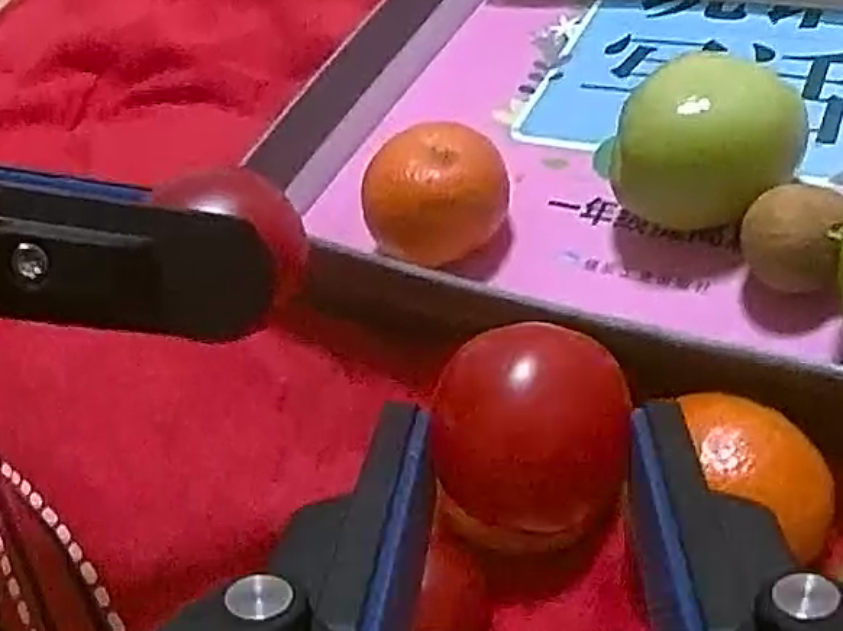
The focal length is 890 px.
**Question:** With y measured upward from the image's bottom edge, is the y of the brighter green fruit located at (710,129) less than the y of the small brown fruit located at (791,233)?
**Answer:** no

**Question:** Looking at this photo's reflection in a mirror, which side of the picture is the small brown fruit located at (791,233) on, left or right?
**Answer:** left

